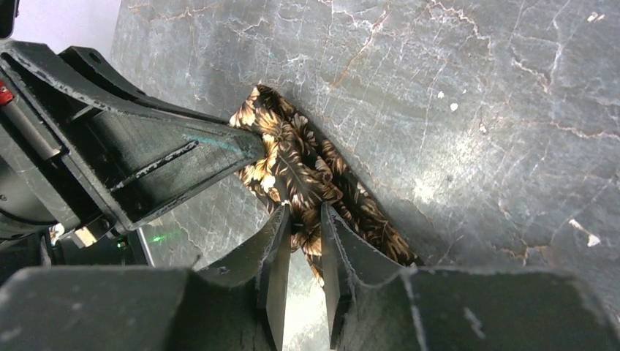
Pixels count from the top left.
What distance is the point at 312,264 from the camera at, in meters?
It's about 0.153m away.
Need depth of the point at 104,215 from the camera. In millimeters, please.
The camera is 160mm from the point at 104,215.
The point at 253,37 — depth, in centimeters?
Maybe 20.3cm.
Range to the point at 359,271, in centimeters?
The point at 359,271 sits about 7.5cm away.
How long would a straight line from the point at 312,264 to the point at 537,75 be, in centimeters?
Just about 11.6cm.
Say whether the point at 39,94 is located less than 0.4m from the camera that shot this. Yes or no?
yes
